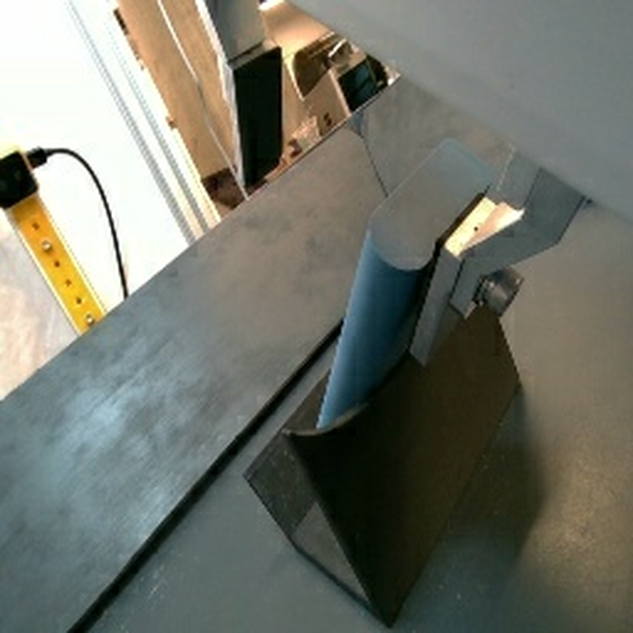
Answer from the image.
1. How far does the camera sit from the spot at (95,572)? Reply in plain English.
302 millimeters, roughly.
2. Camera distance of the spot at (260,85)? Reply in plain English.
Looks like 134 millimeters.
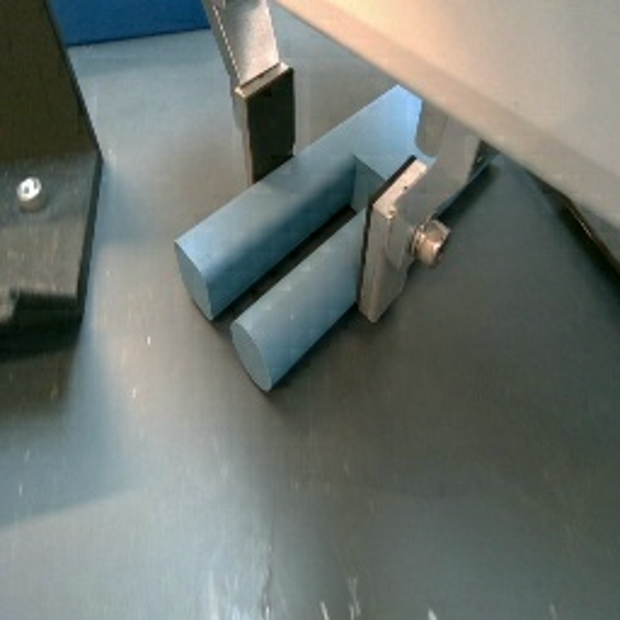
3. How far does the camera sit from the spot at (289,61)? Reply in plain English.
239 millimeters, roughly.
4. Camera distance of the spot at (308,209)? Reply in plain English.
Looks like 152 millimeters.
